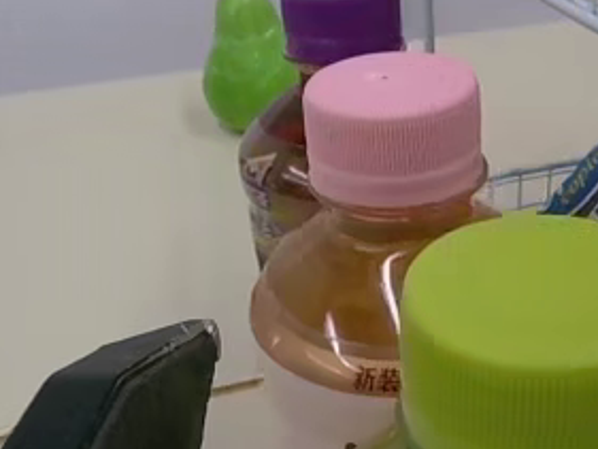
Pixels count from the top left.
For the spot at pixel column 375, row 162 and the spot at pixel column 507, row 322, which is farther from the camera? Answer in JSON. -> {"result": "spot at pixel column 375, row 162"}
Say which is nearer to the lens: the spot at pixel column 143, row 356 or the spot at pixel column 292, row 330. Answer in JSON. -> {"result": "spot at pixel column 143, row 356"}
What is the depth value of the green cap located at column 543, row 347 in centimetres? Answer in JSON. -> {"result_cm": 7.0}
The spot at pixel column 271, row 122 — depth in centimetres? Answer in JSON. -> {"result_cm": 22.4}
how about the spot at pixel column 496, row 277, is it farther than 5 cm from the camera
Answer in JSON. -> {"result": true}
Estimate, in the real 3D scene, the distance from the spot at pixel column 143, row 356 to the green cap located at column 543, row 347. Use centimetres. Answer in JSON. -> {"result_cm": 4.1}
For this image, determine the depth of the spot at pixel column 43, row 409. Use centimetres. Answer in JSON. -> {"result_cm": 7.7}
